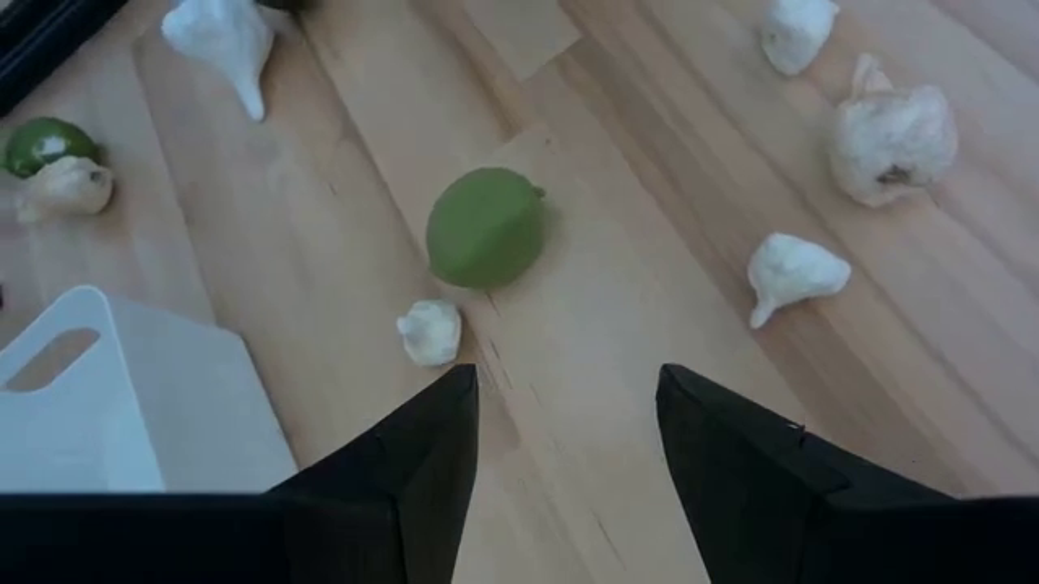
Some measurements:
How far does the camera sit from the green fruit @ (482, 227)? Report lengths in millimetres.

231mm

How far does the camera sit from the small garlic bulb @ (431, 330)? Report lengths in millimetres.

247mm

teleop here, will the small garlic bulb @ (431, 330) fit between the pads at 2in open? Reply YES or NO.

YES

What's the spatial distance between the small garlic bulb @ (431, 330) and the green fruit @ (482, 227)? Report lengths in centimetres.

5.5cm

